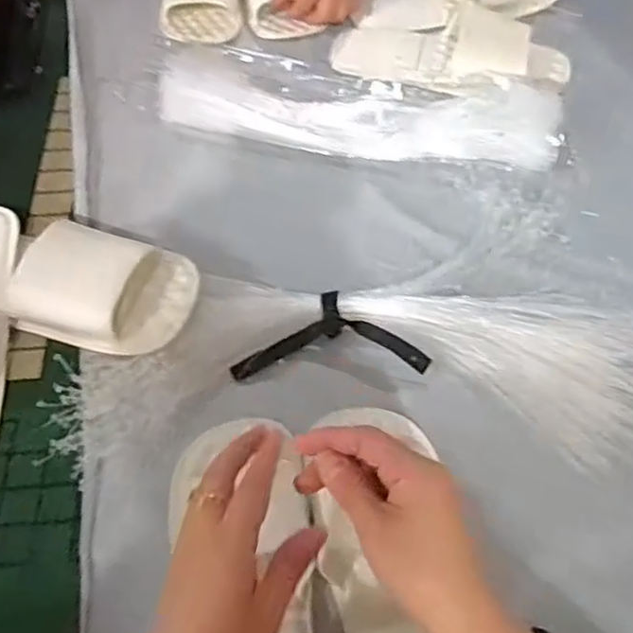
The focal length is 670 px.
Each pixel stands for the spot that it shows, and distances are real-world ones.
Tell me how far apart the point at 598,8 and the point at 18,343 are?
3.041 ft

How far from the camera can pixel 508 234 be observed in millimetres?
622

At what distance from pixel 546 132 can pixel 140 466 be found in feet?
1.65

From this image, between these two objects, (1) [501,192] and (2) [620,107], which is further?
(2) [620,107]

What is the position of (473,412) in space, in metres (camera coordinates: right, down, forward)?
(0.127, 0.079, 0.528)

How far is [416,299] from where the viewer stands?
571mm

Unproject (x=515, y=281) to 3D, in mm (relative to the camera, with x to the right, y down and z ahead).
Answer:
(180, -29, 596)

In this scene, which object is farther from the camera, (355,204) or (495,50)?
(495,50)

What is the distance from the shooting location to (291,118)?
0.71 metres

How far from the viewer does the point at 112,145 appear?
2.288 ft

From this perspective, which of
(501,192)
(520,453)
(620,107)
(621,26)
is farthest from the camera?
(621,26)

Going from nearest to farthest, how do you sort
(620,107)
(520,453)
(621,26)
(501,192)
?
(520,453) → (501,192) → (620,107) → (621,26)

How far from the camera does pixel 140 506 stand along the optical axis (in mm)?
486

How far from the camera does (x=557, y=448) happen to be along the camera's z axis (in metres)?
0.50

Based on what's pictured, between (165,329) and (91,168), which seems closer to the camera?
(165,329)

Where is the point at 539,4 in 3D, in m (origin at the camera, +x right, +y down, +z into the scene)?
(0.293, -0.402, 0.875)

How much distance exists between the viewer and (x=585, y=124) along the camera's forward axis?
756 millimetres

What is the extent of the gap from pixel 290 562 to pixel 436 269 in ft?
1.09

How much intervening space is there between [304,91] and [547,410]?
1.400 feet

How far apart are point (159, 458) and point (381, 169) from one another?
0.37 meters

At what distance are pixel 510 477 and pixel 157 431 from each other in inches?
10.80

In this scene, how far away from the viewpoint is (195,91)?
28.40 inches

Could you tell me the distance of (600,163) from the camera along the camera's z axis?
75.0 cm
